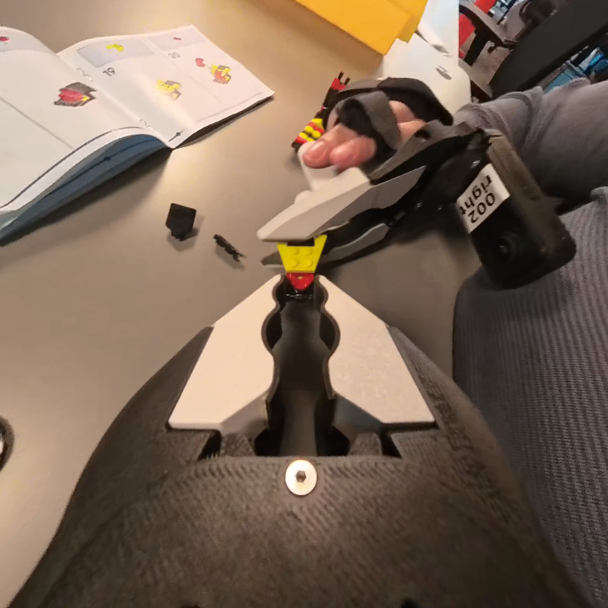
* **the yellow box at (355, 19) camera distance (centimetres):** 36
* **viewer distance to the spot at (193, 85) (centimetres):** 22
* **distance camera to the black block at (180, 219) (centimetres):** 16
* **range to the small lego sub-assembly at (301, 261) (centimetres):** 14
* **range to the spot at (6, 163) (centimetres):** 13
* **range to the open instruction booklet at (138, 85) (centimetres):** 20
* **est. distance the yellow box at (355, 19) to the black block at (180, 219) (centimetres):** 42
